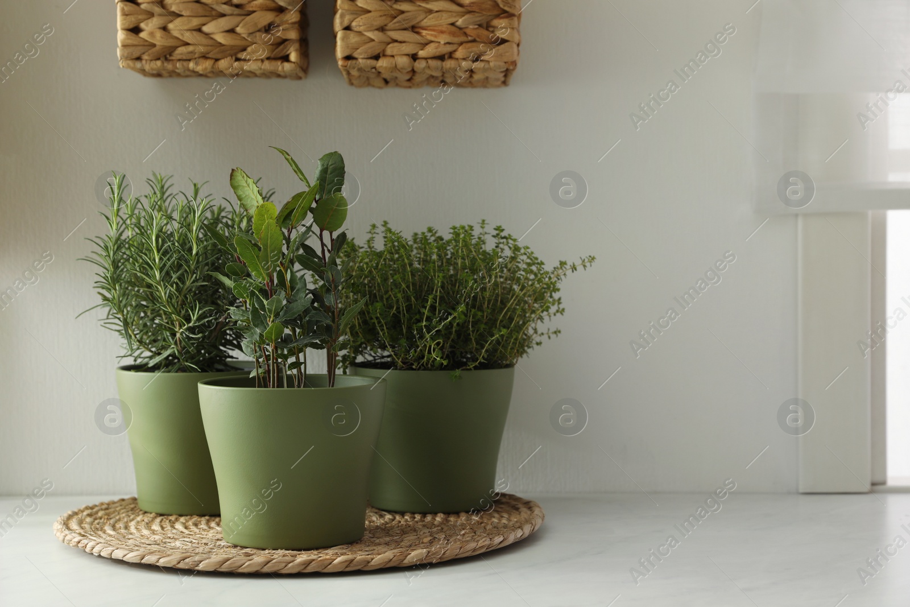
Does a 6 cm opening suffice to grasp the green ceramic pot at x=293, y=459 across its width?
No
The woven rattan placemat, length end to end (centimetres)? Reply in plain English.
I'd say 36 cm.
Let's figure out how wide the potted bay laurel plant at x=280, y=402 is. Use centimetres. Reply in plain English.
Something like 13 cm.
